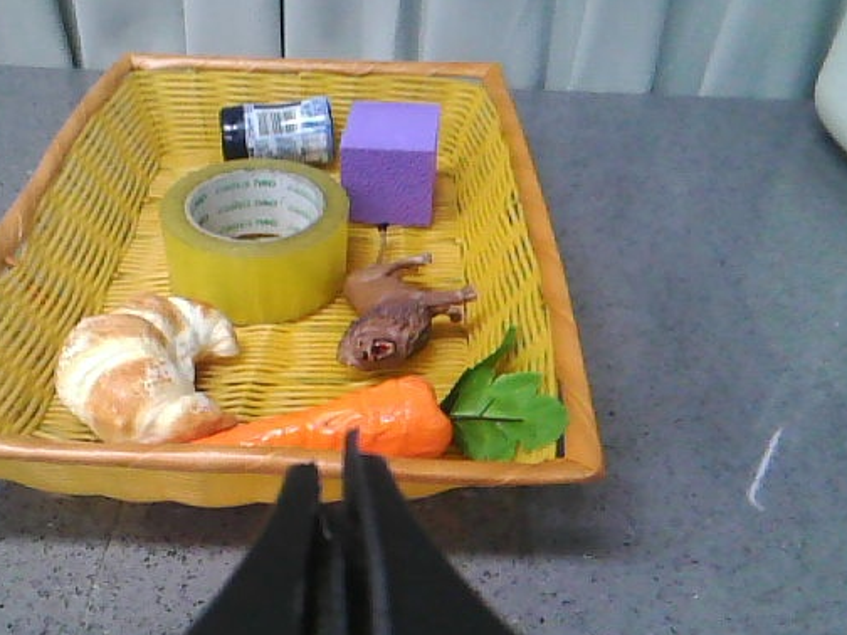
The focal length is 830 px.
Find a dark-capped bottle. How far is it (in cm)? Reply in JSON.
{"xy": [279, 131], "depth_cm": 57.3}
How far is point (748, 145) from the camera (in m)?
0.669
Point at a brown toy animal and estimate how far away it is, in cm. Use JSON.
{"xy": [399, 320], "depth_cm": 42.1}
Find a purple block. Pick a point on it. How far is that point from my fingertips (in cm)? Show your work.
Where the fingertips would meet: pixel (343, 525), depth: about 11.7 cm
Purple block: pixel (390, 162), depth: about 51.7 cm
Forward = object depth - fingertip depth = 51.7 - 11.7 = 40.0 cm
Right of the fingertips: about 4.0 cm
Down from the fingertips: about -11.7 cm
Distance = sqrt(forward^2 + right^2 + down^2) = sqrt(40.0^2 + 4.0^2 + (-11.7)^2) = 41.9 cm
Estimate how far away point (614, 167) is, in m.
0.639
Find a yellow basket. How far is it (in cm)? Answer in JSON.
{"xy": [17, 242], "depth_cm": 45.3}
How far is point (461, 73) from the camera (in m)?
0.604
